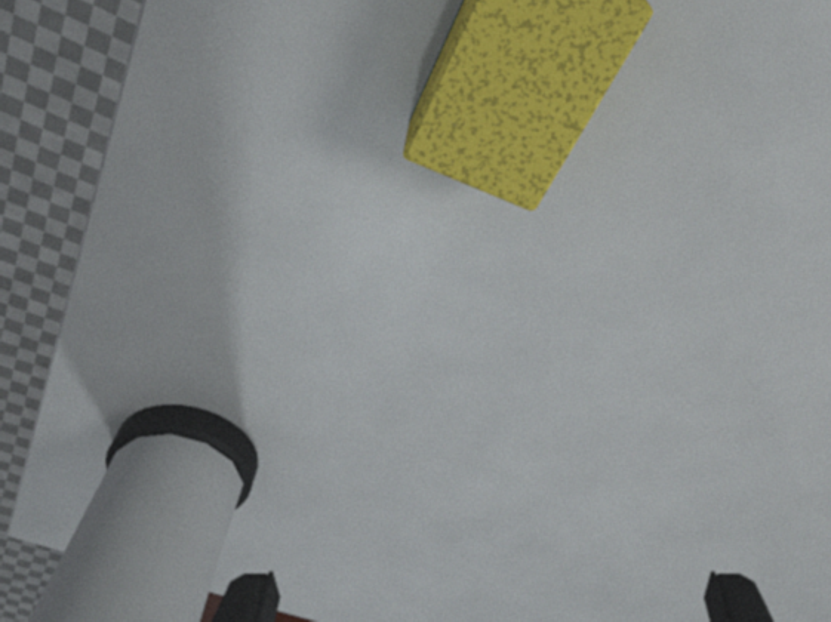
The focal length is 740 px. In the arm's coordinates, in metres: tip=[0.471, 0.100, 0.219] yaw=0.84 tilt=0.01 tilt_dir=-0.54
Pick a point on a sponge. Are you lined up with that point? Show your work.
Sponge: at (523, 65)
Going straight down, the gripper lands at: (486, 92)
Error right in the picture ≈ 0.015 m
Error up in the picture ≈ 0.011 m
Picture right, in the arm's axes = (cos(yaw), sin(yaw)) = (cos(0.84), sin(0.84)) = (0.667, 0.745)
Picture up, in the arm's axes = (-sin(yaw), cos(yaw)) = (-0.745, 0.667)
Move = error right · picture right + error up · picture up = 0.015 · (0.667, 0.745) + 0.011 · (-0.745, 0.667) = (0.002, 0.019) m
Target = tip + move = (0.471, 0.100) + (0.002, 0.019) = (0.473, 0.119) m
Distance to move = √(0.002² + 0.019²) = 0.019 m
Lined up (within 0.02 m)? 0.019 < 0.02, so yes
